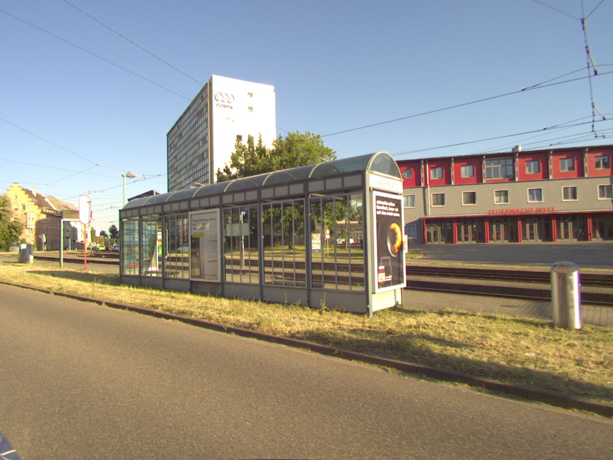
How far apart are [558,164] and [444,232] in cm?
1658

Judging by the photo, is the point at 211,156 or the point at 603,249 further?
the point at 211,156

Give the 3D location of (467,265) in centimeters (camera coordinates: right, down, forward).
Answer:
(894, 191, 2199)

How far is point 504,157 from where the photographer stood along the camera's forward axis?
178 ft

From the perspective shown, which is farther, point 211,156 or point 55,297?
point 211,156

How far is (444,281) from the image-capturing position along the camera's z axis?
13.3 m

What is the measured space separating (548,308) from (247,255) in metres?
6.38

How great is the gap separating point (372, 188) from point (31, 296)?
875 cm

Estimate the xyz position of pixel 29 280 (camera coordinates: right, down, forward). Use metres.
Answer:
(-10.20, 1.81, 13.41)

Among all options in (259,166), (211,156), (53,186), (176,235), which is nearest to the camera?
(176,235)

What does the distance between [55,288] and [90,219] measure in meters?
9.23

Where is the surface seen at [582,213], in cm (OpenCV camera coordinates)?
(3555, -212, 5219)

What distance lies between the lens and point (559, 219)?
52722mm

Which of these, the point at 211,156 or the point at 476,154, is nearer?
the point at 476,154

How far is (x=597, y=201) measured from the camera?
5156 cm

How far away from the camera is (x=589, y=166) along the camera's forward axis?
2060 inches

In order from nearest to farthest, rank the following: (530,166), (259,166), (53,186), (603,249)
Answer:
(53,186), (603,249), (259,166), (530,166)

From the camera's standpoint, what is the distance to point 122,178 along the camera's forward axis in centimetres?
1684

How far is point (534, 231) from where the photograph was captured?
5312 cm

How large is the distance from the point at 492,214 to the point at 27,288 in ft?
176

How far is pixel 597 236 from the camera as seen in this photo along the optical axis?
170ft

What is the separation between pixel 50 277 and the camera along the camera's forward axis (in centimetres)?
1468

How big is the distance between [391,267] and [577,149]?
1757 inches
